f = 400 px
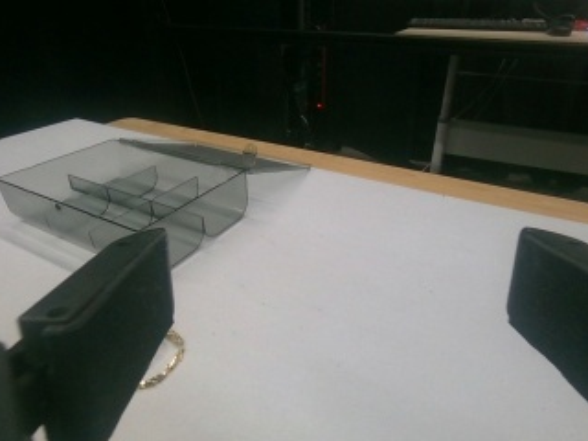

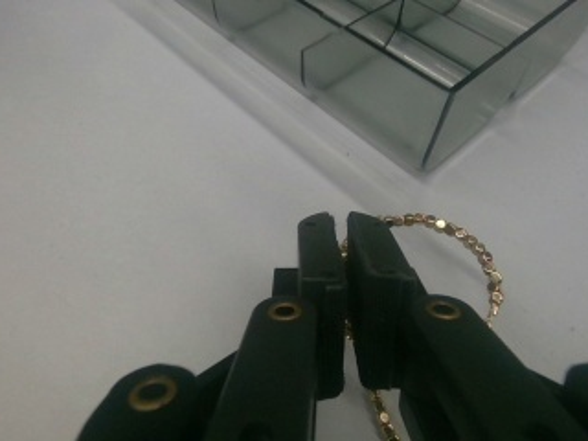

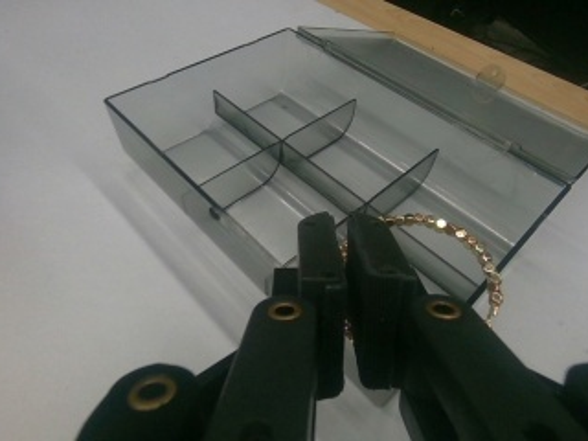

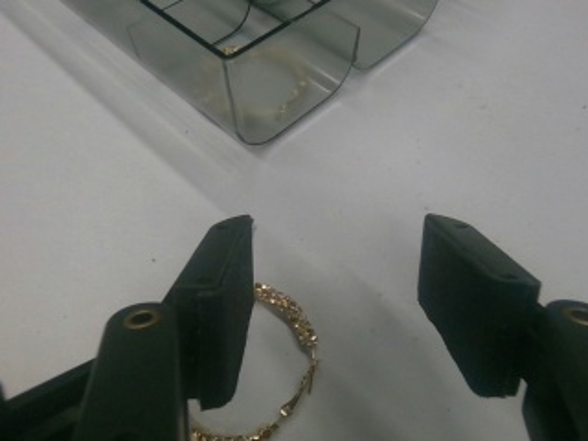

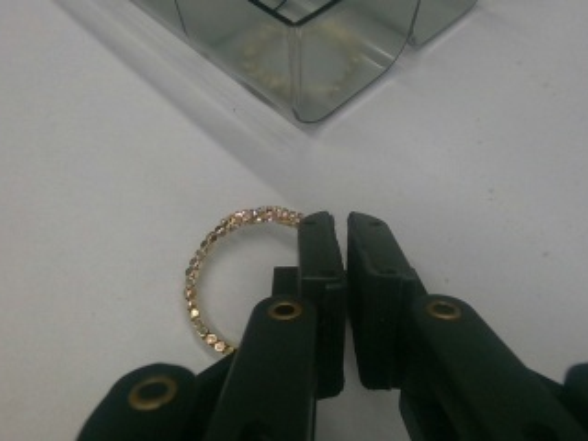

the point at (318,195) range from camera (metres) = 0.130
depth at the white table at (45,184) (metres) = 0.133
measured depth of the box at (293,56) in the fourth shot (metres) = 0.128
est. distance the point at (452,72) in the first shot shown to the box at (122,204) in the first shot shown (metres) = 1.480
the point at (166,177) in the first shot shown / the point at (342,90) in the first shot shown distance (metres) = 1.782
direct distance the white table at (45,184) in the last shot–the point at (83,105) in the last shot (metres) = 0.037
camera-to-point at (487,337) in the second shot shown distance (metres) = 0.060
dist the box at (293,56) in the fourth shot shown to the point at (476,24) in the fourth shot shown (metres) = 0.122
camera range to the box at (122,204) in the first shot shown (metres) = 0.376
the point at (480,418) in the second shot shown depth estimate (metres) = 0.046
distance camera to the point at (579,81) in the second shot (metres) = 0.185
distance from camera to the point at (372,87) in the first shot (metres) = 1.963
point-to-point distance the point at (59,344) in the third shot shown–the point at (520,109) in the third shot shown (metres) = 0.310
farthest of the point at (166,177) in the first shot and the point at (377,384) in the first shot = point at (166,177) in the first shot
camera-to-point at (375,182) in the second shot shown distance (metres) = 0.151
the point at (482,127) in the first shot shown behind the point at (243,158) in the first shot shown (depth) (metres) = 1.113
